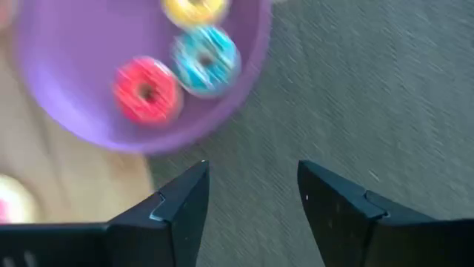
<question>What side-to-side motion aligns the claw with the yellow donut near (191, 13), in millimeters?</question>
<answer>Something like 45 millimeters left.</answer>
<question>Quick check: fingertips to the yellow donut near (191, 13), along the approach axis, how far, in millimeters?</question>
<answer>Something like 103 millimeters.</answer>
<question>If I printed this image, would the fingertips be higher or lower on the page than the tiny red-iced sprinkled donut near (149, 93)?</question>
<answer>In the image, the fingertips appear lower than the tiny red-iced sprinkled donut near (149, 93).</answer>
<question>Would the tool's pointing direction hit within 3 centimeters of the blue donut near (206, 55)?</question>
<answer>No</answer>
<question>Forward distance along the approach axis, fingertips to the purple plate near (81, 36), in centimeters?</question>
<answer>11.7 centimeters.</answer>
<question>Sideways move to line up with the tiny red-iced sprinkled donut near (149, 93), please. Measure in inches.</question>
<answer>Around 2.9 inches left.</answer>
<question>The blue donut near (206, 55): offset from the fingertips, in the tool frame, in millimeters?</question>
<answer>It's 33 millimeters left, 47 millimeters up and 86 millimeters forward in the gripper's frame.</answer>
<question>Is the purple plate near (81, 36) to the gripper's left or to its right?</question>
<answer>That's left.</answer>
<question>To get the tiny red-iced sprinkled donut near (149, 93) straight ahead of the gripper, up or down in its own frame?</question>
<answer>You'd move up.</answer>
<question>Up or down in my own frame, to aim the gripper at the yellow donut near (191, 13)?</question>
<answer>Go up.</answer>
